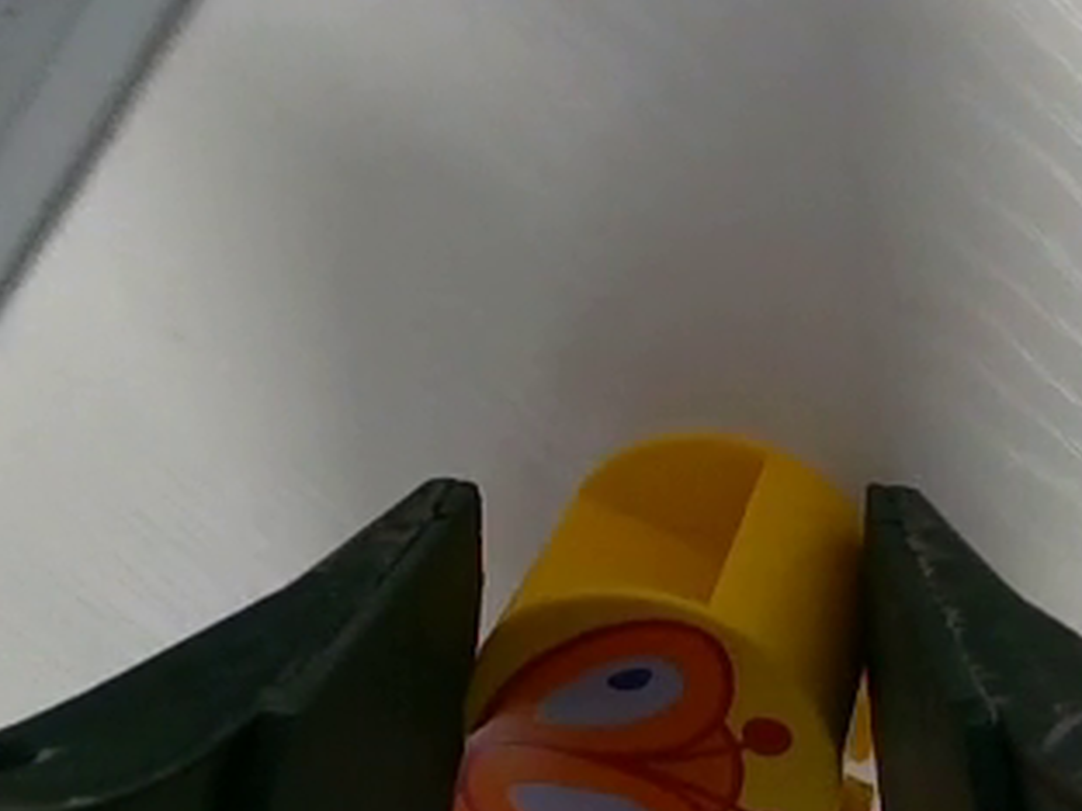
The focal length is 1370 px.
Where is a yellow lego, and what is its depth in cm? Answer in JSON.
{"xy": [650, 798], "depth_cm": 13.1}
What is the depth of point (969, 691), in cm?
8.8
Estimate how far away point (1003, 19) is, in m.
0.127
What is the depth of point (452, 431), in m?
0.162
